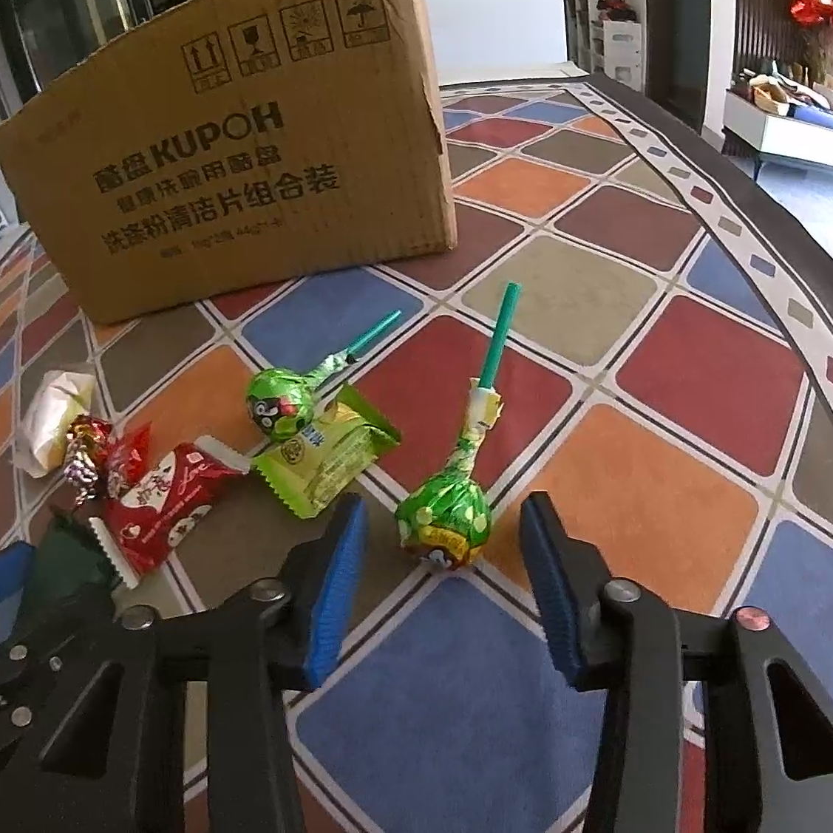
Check whether the width of the yellow-green packet at (311, 467) is under 4.6 centimeters.
Answer: Yes
How long is the yellow-green packet at (311, 467) from one end to the other? In centimeters, please. No need to be exact.
Answer: ~4 centimeters
How far does the red packet at (151, 517) lie from the point of view of this shot? In centimeters, please. No need to be exact.
Answer: ~12 centimeters
Distance of the yellow-green packet at (311, 467) relative to the red packet at (151, 517)? In centimeters, please. No need to be exact.
Answer: ~6 centimeters
distance camera the yellow-green packet at (311, 467)
In centimeters, please. No need to be exact.
Answer: ~13 centimeters
